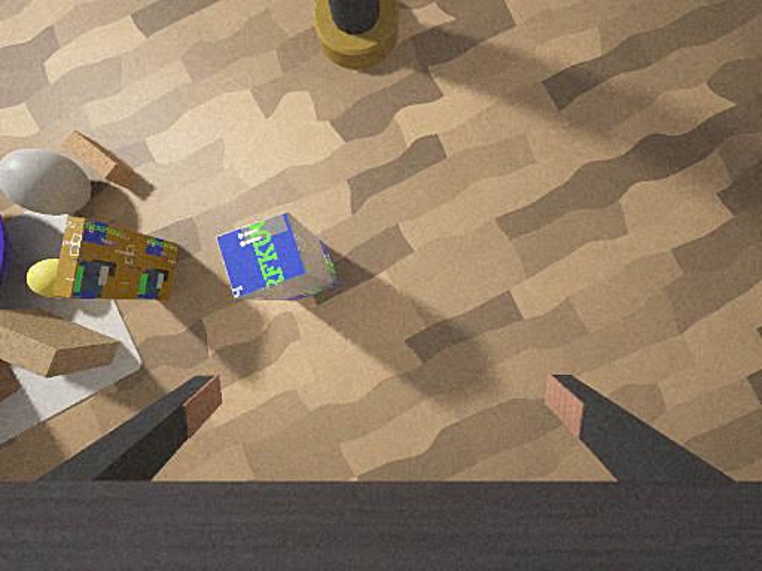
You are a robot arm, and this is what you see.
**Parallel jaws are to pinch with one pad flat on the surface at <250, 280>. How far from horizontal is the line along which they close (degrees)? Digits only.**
90

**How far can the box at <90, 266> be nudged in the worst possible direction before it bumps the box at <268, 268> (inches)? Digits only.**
4.6

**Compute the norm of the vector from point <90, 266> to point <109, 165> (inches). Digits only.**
5.5

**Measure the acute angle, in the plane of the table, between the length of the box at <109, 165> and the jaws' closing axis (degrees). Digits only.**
38

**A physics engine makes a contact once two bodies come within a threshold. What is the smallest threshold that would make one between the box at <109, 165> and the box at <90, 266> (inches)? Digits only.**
3.0

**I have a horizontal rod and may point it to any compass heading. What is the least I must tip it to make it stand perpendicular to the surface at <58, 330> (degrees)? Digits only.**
0

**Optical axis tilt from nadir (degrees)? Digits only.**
4

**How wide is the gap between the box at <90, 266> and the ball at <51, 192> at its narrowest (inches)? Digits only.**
3.2

